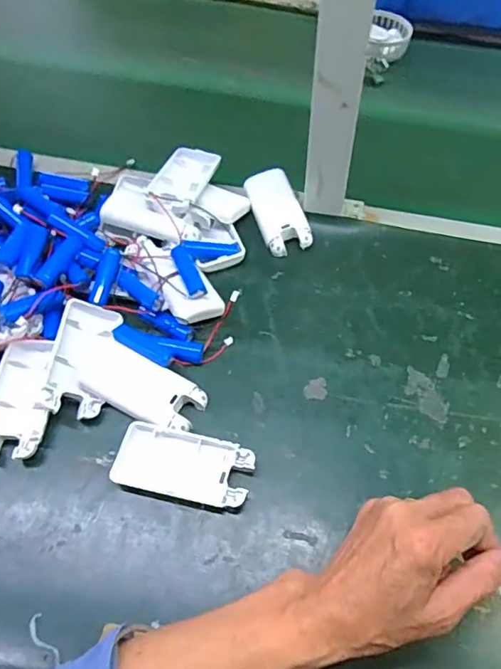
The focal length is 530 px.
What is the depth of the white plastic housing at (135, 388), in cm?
40.9
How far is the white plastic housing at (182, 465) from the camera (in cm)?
37.8
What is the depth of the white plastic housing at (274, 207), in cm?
51.7
